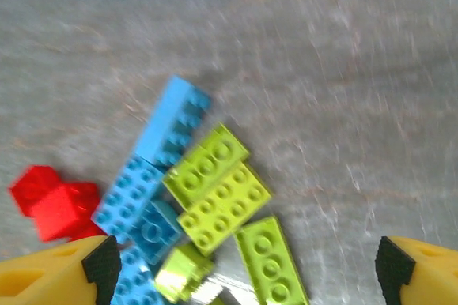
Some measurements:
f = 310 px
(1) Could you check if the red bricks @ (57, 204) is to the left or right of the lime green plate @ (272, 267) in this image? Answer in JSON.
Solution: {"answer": "left"}
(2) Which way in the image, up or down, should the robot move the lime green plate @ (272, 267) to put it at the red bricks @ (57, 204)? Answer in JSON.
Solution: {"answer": "up"}
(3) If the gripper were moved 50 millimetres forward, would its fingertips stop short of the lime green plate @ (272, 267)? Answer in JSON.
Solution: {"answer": true}
